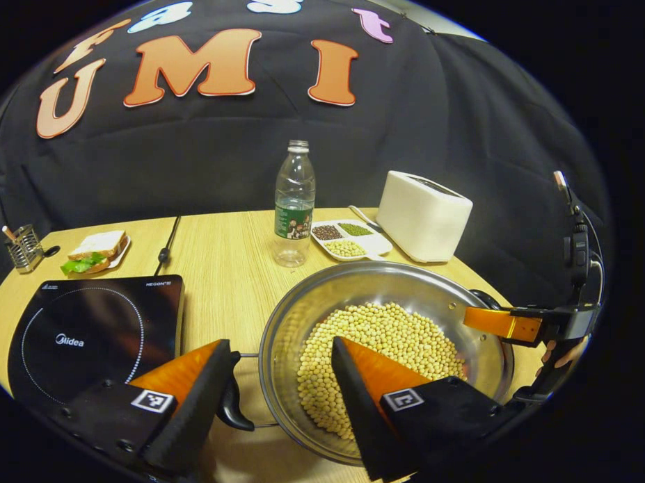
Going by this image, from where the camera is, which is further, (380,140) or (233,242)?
(380,140)

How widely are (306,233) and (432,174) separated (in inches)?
27.35

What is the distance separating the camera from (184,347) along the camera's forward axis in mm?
200

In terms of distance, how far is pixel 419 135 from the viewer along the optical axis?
66.2 cm

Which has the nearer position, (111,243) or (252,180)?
(111,243)

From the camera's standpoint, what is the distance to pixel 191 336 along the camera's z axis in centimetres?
21.8

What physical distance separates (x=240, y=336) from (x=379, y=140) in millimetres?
703

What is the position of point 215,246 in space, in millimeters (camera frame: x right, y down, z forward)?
(-218, 11, 416)

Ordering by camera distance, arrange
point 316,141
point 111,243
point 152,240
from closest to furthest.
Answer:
point 111,243 < point 152,240 < point 316,141

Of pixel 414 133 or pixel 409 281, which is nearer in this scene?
pixel 409 281

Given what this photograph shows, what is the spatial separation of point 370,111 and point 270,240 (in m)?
0.537

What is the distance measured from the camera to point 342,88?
1.631 ft

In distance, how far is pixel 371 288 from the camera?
308 millimetres

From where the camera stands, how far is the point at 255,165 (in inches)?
22.17

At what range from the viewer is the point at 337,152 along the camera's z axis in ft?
2.014

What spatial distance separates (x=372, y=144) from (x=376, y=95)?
0.192 m

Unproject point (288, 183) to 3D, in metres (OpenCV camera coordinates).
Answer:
(-0.048, -0.098, 0.318)

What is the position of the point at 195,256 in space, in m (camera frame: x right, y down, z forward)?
(-0.240, 0.033, 0.372)

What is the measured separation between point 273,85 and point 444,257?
64.1 centimetres

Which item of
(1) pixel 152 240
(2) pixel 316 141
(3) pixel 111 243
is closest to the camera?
(3) pixel 111 243

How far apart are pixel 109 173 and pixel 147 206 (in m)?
0.177

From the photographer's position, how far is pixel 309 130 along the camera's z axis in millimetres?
543

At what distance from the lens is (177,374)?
0.076m
